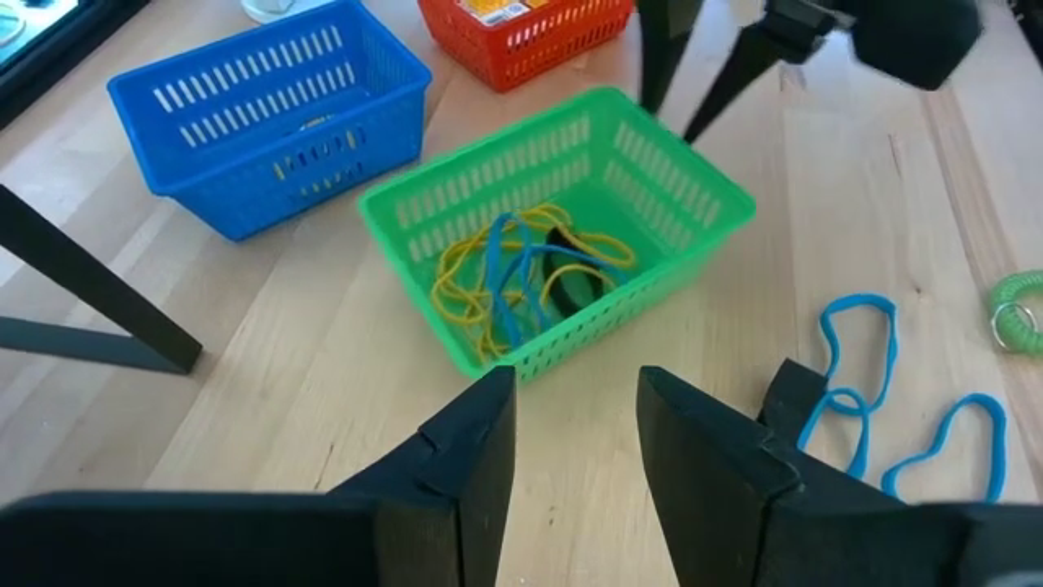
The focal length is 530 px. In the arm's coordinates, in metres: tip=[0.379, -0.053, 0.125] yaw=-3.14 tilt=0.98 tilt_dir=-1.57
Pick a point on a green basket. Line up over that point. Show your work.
Green basket: pixel (592, 157)
Spot straight below the gripper: (550, 532)
Gap right in the image ≈ 0.027 m
Gap up in the image ≈ 0.195 m
Image right, in the arm's axes = (cos(yaw), sin(yaw)) = (cos(-3.14), sin(-3.14)) = (-1.000, -0.002)
Image up, in the arm's axes = (-sin(yaw), cos(yaw)) = (0.002, -1.000)
Move = gap right × image right + gap up × image up = 0.027 × (-1.000, -0.002) + 0.195 × (0.002, -1.000) = (-0.027, -0.195) m
Target = tip + move = (0.379, -0.053) + (-0.027, -0.195) = (0.352, -0.248) m
Distance to move = √((-0.027)² + (-0.195)²) = 0.197 m
Already lined up (within 0.02 m)? 0.197 ≥ 0.02, so no
